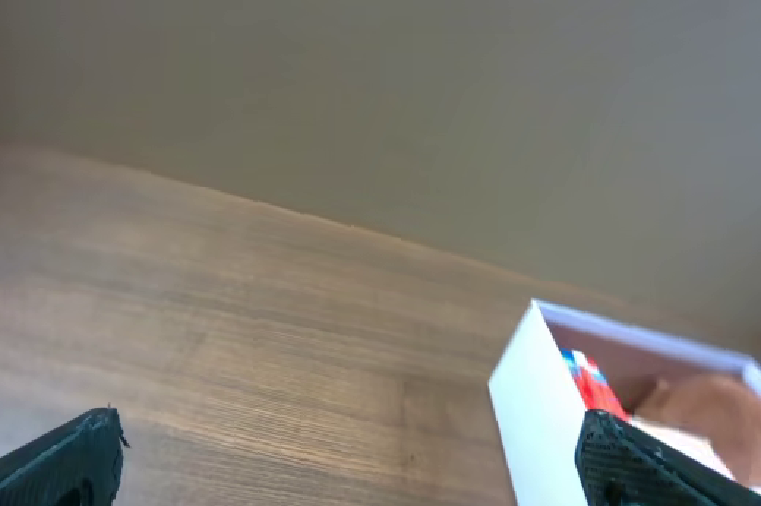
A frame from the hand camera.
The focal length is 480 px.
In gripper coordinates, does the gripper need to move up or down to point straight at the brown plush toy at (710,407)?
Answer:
For pointing at the brown plush toy at (710,407), the required vertical shift in the gripper frame is down.
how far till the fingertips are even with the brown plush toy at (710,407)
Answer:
Along where the gripper points, the separation between its tips and the brown plush toy at (710,407) is 18.8 cm.
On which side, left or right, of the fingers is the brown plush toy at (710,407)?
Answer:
To bring the tool in line with the brown plush toy at (710,407), nudge it right.
